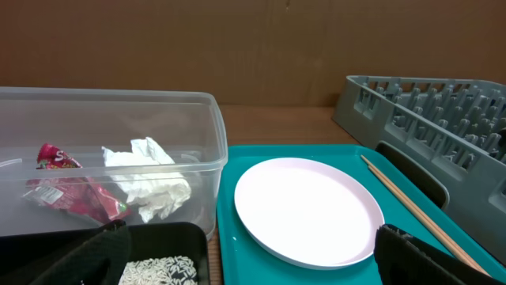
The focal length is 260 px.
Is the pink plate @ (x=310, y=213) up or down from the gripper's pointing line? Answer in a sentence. To aim directly at the pink plate @ (x=310, y=213), the end effector must shift, in its own frame, down.
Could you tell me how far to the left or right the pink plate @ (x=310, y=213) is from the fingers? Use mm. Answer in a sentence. Centering the tool tip on the pink plate @ (x=310, y=213) calls for a sideways translation of 73 mm right.
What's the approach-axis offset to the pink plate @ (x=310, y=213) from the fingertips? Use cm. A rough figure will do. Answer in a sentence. The gripper's remaining advance to be level with the pink plate @ (x=310, y=213) is 19 cm.
